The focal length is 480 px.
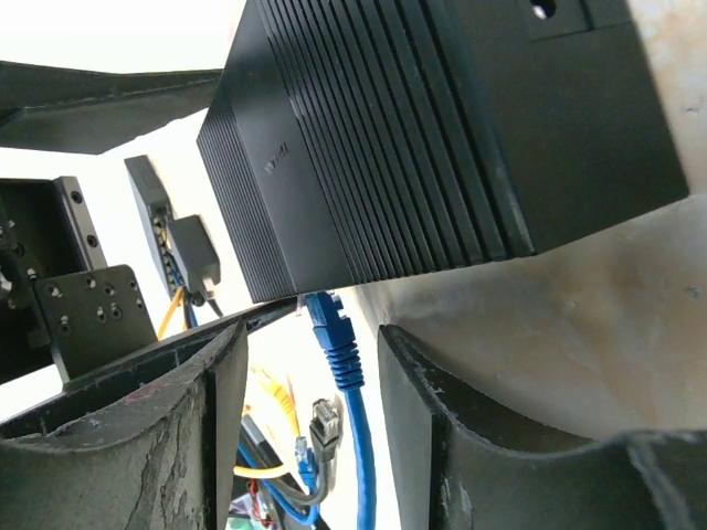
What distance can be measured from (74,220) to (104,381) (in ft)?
0.27

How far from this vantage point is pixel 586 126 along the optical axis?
0.06 m

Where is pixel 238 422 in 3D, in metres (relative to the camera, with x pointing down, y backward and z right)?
(0.041, -0.123, -0.031)

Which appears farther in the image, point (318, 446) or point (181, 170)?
point (181, 170)

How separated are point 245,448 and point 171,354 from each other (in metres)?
0.35

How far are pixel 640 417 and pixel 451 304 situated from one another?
0.05 meters

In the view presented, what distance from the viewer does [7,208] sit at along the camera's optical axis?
0.571ft

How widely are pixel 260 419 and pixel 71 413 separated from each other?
12.57 inches

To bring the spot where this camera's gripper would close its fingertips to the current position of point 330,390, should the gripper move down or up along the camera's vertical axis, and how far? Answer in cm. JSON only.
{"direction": "down", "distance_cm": 3.7}

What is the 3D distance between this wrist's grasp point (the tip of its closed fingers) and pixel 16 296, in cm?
11.0

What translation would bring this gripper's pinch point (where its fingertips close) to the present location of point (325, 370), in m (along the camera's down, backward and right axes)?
(0.027, -0.071, -0.001)

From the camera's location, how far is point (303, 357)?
0.802 ft

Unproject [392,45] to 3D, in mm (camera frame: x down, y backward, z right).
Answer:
(-29, -64, 5)

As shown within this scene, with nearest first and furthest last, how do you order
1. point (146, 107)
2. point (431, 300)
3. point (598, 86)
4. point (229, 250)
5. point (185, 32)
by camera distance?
point (598, 86) → point (431, 300) → point (146, 107) → point (185, 32) → point (229, 250)

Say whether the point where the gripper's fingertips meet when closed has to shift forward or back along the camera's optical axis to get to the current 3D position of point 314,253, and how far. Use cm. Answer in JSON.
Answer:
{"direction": "back", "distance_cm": 3.6}

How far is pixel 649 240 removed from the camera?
0.233ft

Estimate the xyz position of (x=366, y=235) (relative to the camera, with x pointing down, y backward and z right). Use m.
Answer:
(-0.005, -0.088, 0.002)

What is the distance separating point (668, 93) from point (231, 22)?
0.546 feet

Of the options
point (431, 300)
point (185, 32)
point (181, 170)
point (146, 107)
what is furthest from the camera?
point (181, 170)

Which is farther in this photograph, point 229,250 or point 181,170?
point 181,170

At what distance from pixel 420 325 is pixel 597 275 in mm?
60

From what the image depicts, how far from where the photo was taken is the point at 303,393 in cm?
26.8

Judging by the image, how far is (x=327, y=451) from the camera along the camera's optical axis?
0.23m

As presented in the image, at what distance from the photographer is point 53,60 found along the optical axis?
26.18 inches

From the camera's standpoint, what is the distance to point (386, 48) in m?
0.06

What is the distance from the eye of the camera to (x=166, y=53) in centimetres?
30.2

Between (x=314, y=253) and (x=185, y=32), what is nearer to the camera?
(x=314, y=253)
